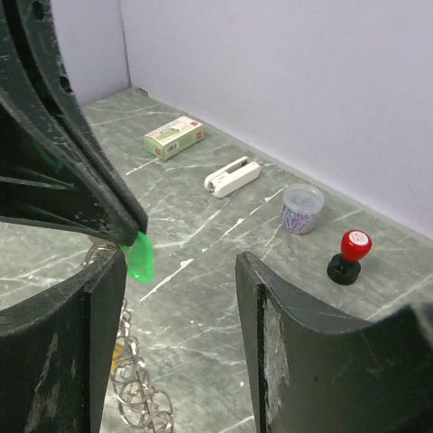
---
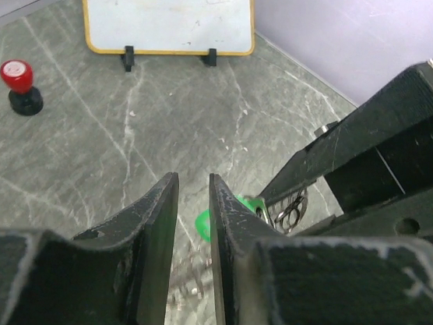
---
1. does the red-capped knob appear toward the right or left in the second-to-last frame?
Right.
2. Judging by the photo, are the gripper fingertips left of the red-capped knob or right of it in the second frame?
Right.
